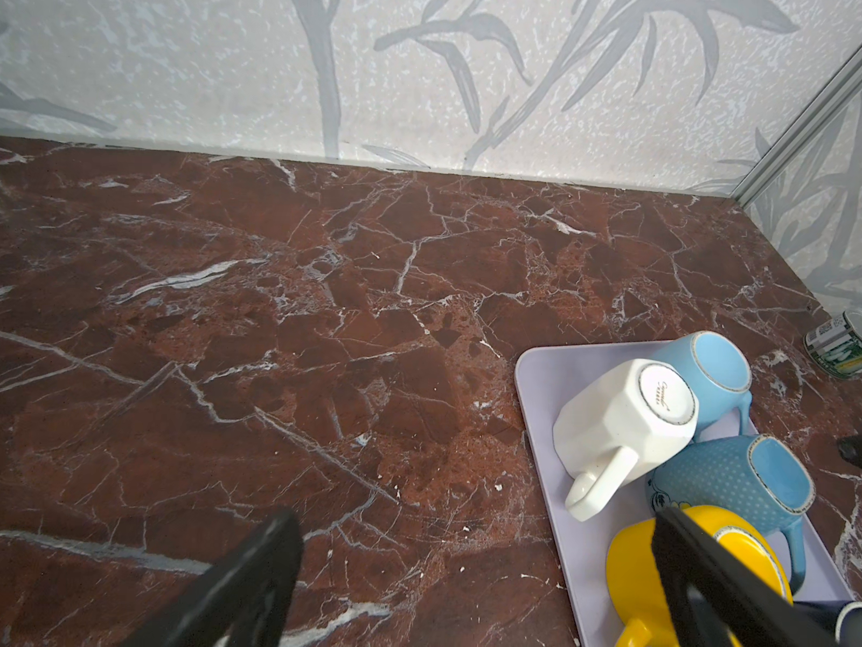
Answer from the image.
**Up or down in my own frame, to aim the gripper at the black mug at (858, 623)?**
Move down.

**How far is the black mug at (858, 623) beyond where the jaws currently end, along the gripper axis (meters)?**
That'd be 0.059 m.

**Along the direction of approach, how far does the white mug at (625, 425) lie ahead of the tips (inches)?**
Roughly 5.7 in ahead of the tips.

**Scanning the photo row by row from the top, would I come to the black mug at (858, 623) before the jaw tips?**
No.

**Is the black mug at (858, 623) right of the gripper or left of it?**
Right, that's it.

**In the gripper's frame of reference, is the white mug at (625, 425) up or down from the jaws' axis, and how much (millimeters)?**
It's 96 mm down in the gripper's frame.

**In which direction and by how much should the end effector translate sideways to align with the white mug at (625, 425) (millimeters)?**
Maybe 111 mm to the right.

